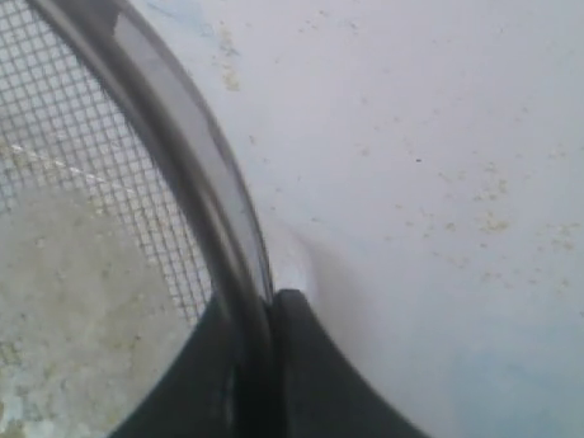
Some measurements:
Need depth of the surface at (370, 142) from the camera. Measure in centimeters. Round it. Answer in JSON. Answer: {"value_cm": 29}
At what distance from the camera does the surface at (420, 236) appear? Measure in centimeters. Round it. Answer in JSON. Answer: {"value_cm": 29}
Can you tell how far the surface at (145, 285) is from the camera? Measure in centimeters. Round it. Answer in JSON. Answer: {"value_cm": 25}
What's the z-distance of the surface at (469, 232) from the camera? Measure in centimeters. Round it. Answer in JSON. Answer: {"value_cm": 29}
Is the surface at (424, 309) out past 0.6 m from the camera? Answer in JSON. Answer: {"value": false}
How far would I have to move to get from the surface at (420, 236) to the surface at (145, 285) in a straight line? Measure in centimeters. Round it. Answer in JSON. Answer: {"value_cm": 12}
